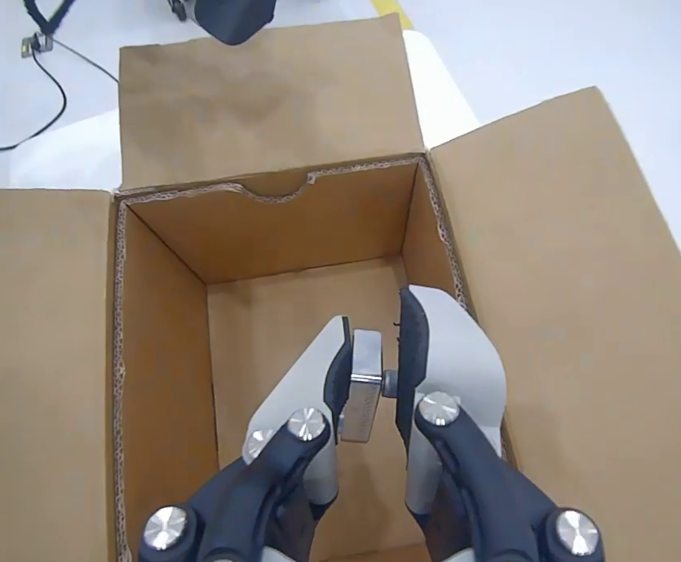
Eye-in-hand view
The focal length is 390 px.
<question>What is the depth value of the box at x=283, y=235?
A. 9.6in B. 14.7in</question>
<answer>B</answer>
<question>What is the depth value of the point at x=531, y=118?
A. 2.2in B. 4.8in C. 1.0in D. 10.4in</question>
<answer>D</answer>
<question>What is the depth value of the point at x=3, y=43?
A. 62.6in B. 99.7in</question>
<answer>A</answer>
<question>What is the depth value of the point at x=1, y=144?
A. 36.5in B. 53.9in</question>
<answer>B</answer>
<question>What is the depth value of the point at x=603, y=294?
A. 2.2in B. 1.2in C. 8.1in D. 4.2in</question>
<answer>C</answer>
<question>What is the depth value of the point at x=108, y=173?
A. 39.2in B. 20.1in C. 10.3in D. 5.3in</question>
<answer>B</answer>
